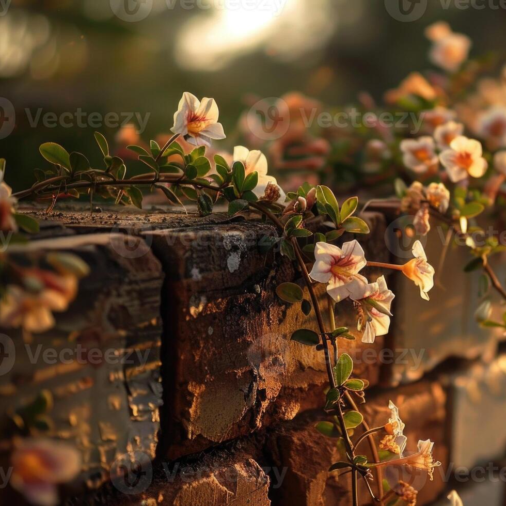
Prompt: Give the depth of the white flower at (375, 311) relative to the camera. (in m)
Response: 0.465 m

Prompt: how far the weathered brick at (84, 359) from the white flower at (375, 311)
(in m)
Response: 0.156 m

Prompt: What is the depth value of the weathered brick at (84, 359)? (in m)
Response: 0.395 m

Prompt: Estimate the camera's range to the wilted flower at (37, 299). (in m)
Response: 0.359 m

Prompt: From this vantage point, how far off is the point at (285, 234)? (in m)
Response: 0.453 m

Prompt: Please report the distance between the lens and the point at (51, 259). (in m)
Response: 0.366 m

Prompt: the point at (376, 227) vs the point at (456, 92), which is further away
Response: The point at (456, 92)

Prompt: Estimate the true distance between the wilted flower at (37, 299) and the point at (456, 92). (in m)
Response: 0.558 m

